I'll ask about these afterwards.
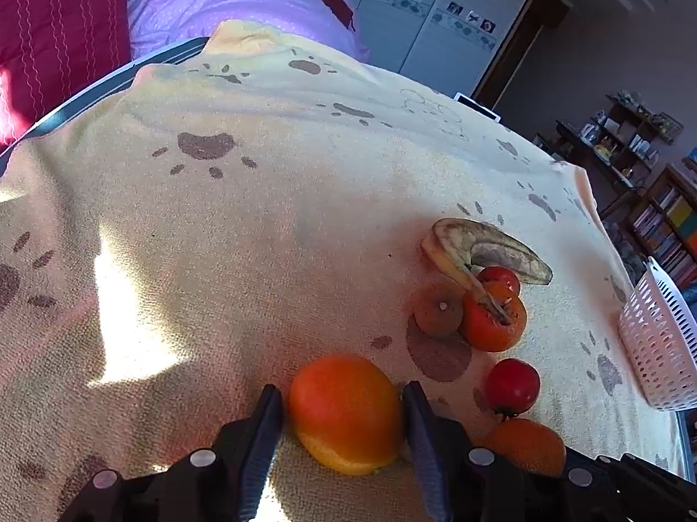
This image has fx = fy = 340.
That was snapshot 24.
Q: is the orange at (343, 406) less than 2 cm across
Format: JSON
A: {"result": false}
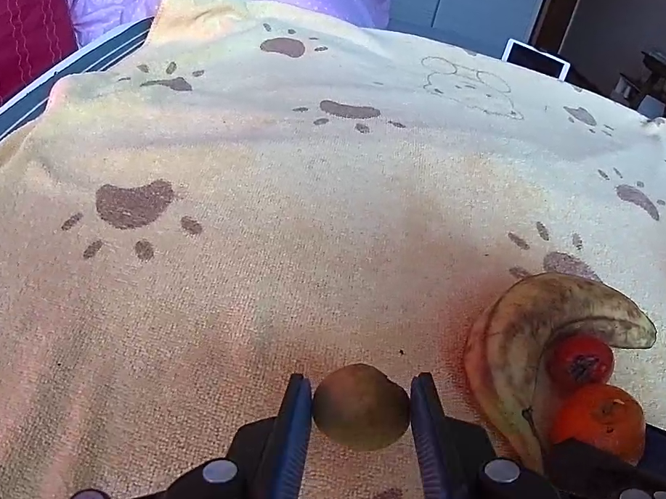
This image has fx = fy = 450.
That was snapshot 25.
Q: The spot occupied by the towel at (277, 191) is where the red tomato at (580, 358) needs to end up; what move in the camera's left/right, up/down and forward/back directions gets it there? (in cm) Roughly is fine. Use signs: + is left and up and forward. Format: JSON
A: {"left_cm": 13, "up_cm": 8, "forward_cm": 6}
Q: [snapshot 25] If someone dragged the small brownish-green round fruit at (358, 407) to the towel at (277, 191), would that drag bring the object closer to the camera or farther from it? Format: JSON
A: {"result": "farther"}
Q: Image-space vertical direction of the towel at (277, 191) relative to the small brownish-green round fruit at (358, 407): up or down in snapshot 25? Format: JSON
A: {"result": "up"}
